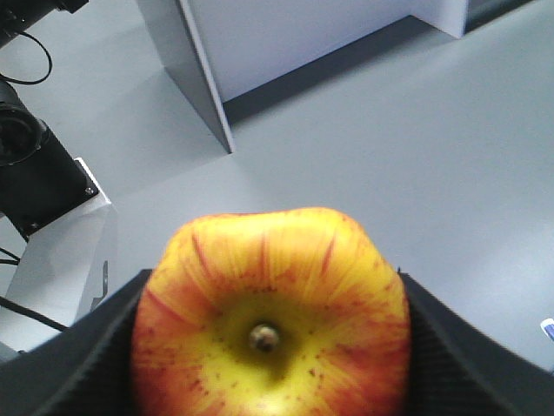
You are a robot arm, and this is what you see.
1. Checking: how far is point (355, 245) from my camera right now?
0.09 metres.
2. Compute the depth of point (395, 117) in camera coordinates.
1.65 metres.
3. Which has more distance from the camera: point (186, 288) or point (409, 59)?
Point (409, 59).
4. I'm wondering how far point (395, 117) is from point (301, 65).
0.57 metres.
